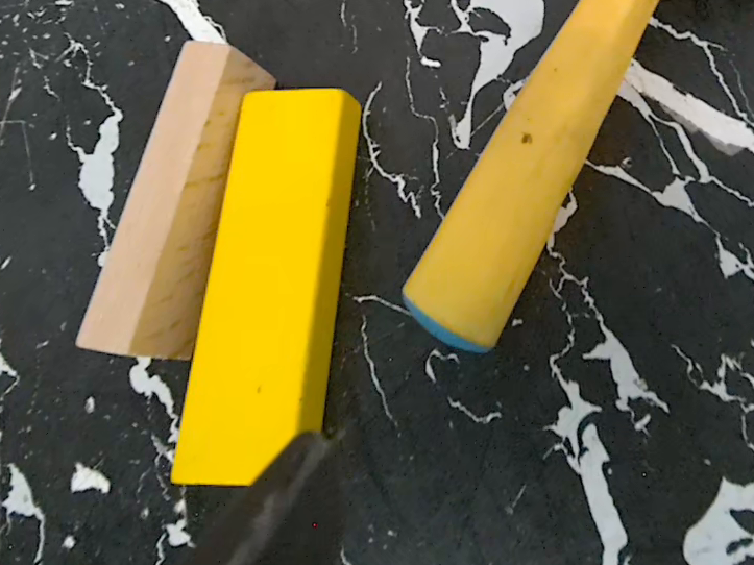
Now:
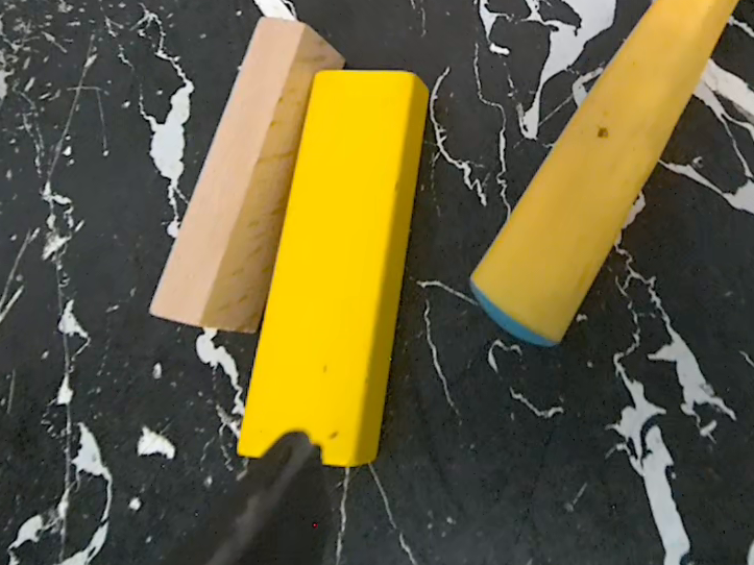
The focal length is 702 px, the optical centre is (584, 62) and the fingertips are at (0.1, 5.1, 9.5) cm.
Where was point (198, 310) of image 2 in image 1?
[127, 339]
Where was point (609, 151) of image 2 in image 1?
[533, 156]
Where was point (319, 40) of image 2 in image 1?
[248, 61]
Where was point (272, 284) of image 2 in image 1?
[204, 308]
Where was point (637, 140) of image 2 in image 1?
[561, 144]
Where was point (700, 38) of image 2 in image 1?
[619, 41]
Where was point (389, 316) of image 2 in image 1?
[325, 333]
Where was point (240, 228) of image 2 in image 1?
[169, 254]
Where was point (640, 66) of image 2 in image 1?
[562, 71]
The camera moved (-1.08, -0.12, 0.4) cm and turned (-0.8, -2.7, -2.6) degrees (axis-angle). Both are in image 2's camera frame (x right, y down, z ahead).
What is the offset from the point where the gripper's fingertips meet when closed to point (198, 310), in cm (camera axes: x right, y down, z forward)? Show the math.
Match in image 1: (127, 339)
Lens distortion: small
Without the rotation = (127, 339) rotated by (0.8, 2.7, 2.6) degrees = (164, 300)
Parallax in x = 164 − 198 = -34 px
Pixels from centre = 164 − 584 = -420 px
Depth = (focal length × move right − pixels from centre × move ahead) / parallax = (702 × (-1.08) − (-420) × 0.4) / (-34) = (-758.16 − (-168)) / (-34) = -590.16 / (-34) = 17.4 cm
Right of the camera ≈ -9.5 cm
Down from the camera ≈ 5.7 cm
From the fingertips = (right, down, depth) − fingertips = (-9.5, 5.7, 17.4) − (0.1, 5.1, 9.5) = (-9.6, 0.6, 7.9) cm
If I closed now, would that point be between the fingertips? no
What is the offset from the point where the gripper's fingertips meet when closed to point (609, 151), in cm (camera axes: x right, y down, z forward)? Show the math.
Match in image 1: (533, 156)
Lens distortion: small
Without the rotation = (533, 156) rotated by (0.8, 2.7, 2.6) degrees = (562, 144)
Parallax in x = 562 − 609 = -47 px
Pixels from centre = 562 − 584 = -22 px
Depth = (focal length × move right − pixels from centre × move ahead) / parallax = (702 × (-1.08) − (-22) × 0.4) / (-47) = (-758.16 − (-8.8)) / (-47) = -749.36 / (-47) = 15.9 cm
Right of the camera = (x − centre x) × depth / focal length = (609 − 584) × 15.9 / 702 = 0.6 cm
Down from the camera = (y − centre y) × depth / focal length = (151 − 62) × 15.9 / 702 = 2.0 cm
From the fingertips = (right, down, depth) − fingertips = (0.6, 2.0, 15.9) − (0.1, 5.1, 9.5) = (0.5, -3.1, 6.4) cm
If I closed now, would that point be between the fingertips? no
